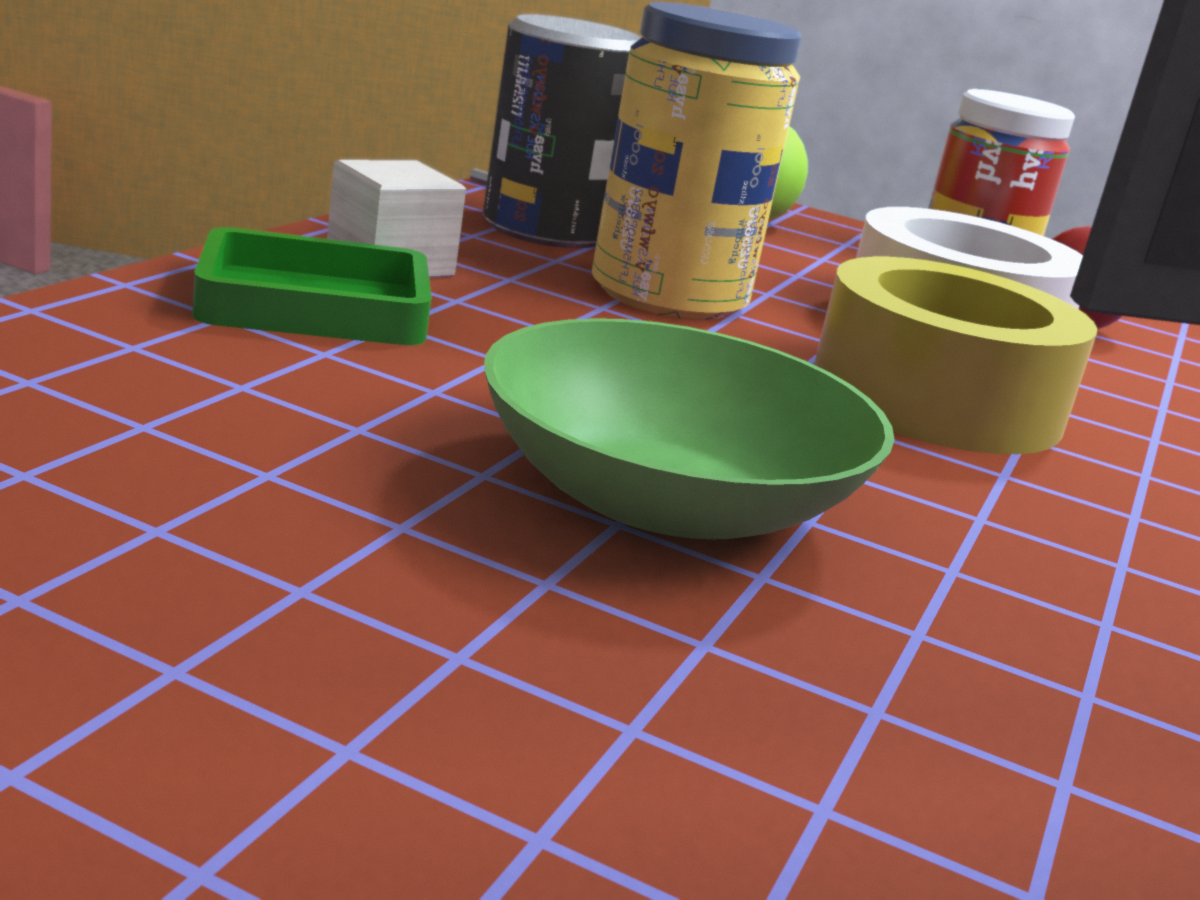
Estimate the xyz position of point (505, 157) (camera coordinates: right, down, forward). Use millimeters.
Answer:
(-50, -154, 725)

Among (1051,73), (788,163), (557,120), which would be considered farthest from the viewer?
(1051,73)

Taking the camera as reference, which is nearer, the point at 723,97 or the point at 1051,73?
the point at 723,97

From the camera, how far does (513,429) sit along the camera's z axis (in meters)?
0.428

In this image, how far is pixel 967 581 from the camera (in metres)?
0.451

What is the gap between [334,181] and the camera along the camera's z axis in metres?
0.645

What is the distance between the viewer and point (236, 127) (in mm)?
3214

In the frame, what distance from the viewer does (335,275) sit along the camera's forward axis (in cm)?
61.8

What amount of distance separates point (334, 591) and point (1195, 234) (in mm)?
234

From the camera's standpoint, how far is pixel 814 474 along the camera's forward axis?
0.477 metres

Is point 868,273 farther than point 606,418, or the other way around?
point 868,273

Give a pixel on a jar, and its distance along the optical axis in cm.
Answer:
(695, 160), 62.2 cm

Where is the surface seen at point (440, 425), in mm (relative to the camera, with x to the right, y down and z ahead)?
(-57, -9, 495)

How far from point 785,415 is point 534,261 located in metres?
0.240

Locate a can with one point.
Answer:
(555,129)

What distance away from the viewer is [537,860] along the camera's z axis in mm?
294

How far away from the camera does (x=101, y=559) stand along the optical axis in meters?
0.374

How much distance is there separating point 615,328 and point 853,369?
118 mm

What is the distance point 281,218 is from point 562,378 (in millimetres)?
2943
